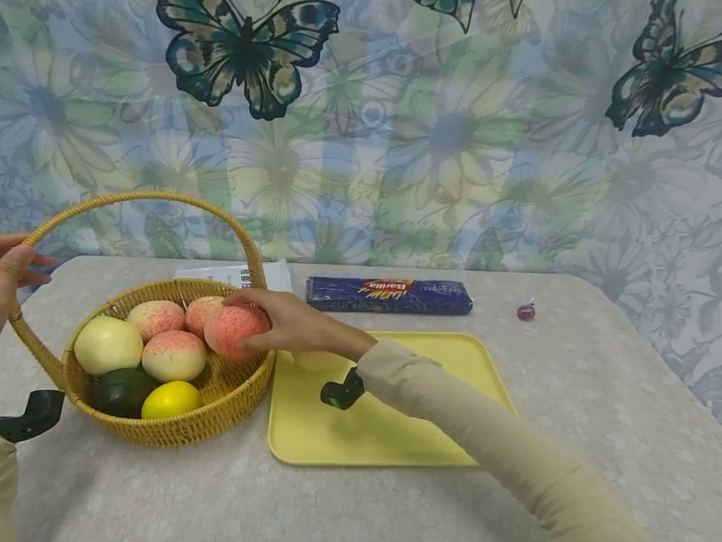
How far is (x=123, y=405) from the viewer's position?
398mm

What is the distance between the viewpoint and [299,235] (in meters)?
0.737

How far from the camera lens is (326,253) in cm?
75.3

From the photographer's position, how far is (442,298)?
0.657 m

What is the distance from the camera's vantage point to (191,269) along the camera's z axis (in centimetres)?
69.7

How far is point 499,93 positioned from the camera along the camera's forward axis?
1.956ft

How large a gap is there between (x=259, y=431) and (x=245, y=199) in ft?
1.369

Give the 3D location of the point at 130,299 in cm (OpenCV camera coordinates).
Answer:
(-31.9, 4.4, 52.7)

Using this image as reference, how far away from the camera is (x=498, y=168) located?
2.193 ft

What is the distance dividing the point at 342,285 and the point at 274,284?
120 mm

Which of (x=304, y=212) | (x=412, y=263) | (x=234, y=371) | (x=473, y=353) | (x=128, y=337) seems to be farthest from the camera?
(x=412, y=263)

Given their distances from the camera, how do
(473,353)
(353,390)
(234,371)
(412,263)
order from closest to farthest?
1. (353,390)
2. (234,371)
3. (473,353)
4. (412,263)

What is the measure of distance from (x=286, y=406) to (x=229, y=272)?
308 mm

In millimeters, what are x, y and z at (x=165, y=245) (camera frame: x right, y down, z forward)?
(-366, -53, 722)

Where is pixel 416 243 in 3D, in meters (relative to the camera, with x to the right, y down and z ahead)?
(0.100, -0.056, 0.750)

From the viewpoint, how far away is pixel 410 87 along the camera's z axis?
1.845 feet

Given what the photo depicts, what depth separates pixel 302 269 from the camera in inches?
29.47

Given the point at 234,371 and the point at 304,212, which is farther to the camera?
the point at 304,212

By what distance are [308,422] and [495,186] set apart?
504 millimetres

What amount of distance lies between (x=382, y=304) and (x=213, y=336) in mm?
292

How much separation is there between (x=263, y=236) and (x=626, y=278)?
2.184 feet

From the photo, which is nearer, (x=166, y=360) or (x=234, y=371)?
(x=166, y=360)

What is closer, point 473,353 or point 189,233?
point 473,353
